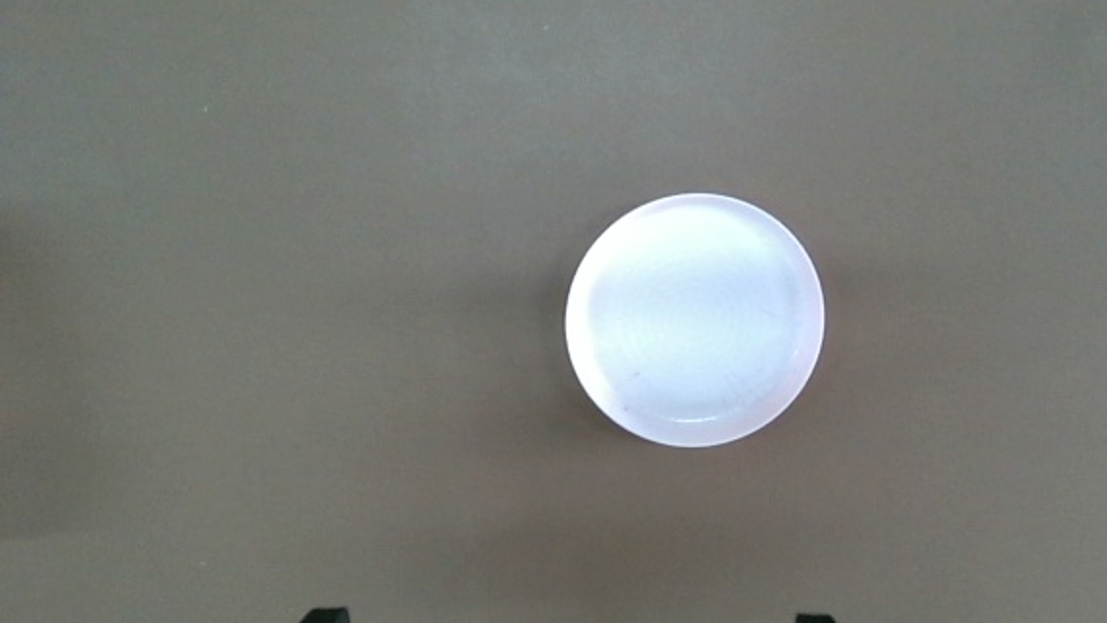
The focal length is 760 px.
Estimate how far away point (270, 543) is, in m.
0.60
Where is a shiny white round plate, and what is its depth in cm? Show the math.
Pixel: (696, 303)
Opposite edges: (567, 320), (822, 320)
Size in the image = 822 − 567 = 255 px
True size ≈ 18.4 cm
Depth = focal length × true size / size in the image = 760 × 18.4 / 255 = 54.8 cm
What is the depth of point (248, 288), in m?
0.55
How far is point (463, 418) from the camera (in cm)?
57.5
